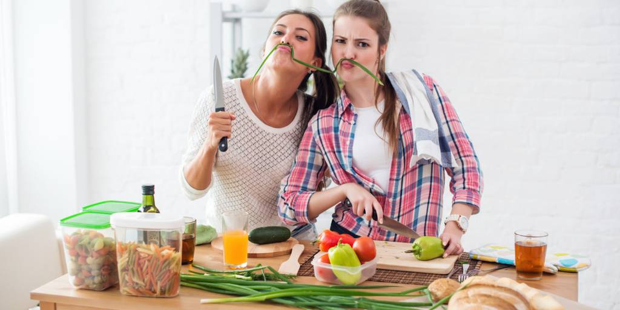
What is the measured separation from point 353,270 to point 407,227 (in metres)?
0.44

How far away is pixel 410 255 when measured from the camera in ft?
6.53

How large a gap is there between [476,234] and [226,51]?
6.36 feet

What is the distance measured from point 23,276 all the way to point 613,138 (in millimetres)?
3206

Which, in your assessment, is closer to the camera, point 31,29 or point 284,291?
point 284,291

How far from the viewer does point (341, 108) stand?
2.42 meters

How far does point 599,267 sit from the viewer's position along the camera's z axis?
12.3ft

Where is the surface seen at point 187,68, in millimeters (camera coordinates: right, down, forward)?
(-794, -565, 4098)

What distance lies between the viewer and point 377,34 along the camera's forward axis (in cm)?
231

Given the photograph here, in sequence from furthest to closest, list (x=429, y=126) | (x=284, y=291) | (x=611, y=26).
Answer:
(x=611, y=26) > (x=429, y=126) > (x=284, y=291)

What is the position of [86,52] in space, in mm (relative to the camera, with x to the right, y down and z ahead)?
(-1491, -682, 4211)

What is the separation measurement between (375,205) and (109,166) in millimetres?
2689

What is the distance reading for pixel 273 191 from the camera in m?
2.54

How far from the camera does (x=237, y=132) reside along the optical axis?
250 cm

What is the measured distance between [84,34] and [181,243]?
2874 mm

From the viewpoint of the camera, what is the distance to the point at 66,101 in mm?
4062

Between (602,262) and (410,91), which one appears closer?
(410,91)

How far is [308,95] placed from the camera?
2686 mm

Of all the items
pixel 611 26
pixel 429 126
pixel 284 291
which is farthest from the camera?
pixel 611 26

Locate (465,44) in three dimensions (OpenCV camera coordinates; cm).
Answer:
(94, -67, 380)

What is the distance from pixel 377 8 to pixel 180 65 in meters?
2.08

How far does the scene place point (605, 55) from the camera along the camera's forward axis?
3.65 m
